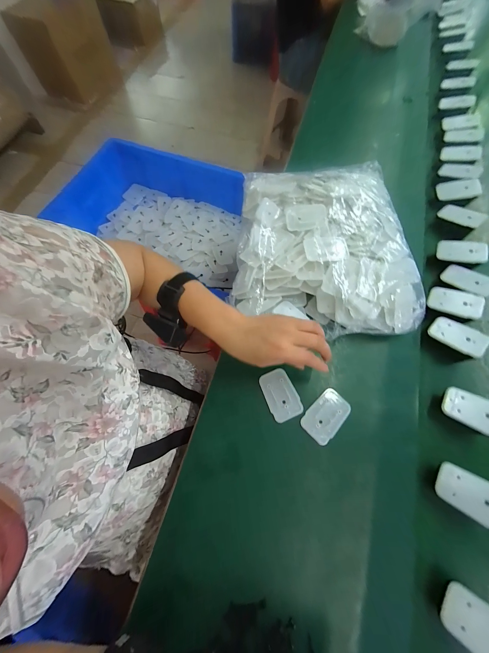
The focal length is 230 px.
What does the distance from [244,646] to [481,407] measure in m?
0.39

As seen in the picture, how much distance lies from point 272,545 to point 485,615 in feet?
0.71

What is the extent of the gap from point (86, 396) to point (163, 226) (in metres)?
0.63

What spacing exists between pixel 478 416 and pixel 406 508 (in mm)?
150

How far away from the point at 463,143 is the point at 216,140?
1.61 metres

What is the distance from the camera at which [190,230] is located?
678mm

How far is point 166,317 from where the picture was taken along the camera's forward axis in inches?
12.85

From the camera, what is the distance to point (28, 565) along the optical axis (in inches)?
7.12

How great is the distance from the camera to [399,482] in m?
0.31

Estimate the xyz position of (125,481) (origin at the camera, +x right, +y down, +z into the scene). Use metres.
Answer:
(-0.154, 0.200, 0.299)

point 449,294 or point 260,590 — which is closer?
point 260,590

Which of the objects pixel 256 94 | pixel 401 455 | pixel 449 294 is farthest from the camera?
pixel 256 94

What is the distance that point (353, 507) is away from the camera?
0.996 ft

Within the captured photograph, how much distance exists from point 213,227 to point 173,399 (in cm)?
50.7

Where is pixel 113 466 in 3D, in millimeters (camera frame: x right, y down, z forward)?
(-124, 132, 218)

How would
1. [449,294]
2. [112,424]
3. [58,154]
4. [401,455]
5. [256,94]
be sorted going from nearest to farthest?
1. [112,424]
2. [401,455]
3. [449,294]
4. [58,154]
5. [256,94]

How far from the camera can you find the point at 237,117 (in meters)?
1.57

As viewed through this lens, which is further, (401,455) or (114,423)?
(401,455)

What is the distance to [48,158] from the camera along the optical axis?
4.308 ft

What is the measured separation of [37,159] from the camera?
4.205 feet

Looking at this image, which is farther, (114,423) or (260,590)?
(260,590)

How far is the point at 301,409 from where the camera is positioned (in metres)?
0.33

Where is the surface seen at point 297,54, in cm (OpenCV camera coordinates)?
(21.2, -108.1, 92.3)
